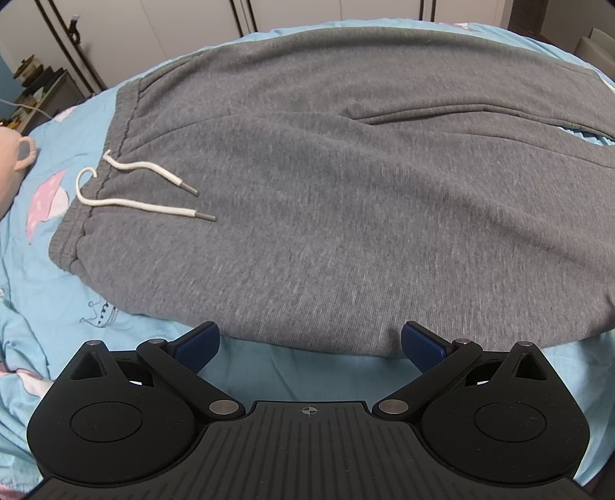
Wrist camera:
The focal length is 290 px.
[request] Let me know the depth of the pants @ x=346, y=200.
[reply] Approx. 22.2 cm
[request] Compared with the bed @ x=115, y=339, is the drawstring @ x=146, y=206 farther from the camera?
[reply] Yes
[request] I'd like the distance from the camera to pixel x=484, y=172.
[reply] Approx. 22.3 cm
[request] Say whether pixel x=482, y=218 sits closer to the lens than pixel x=525, y=110 does.
[reply] Yes
